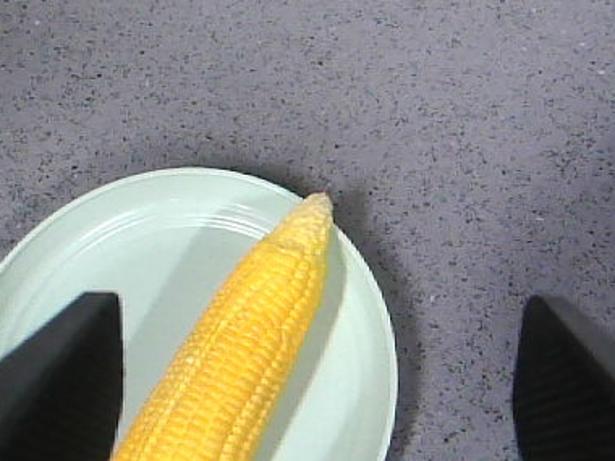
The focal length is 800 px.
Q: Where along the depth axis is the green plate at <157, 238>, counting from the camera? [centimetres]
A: 39.7 cm.
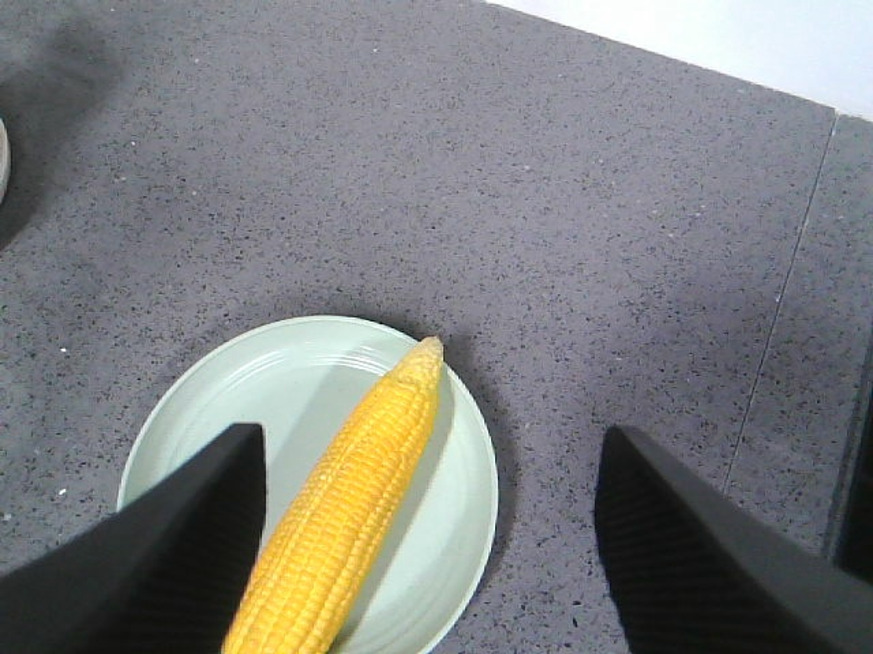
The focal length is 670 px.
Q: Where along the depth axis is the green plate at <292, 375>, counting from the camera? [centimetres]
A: 39.6 cm.
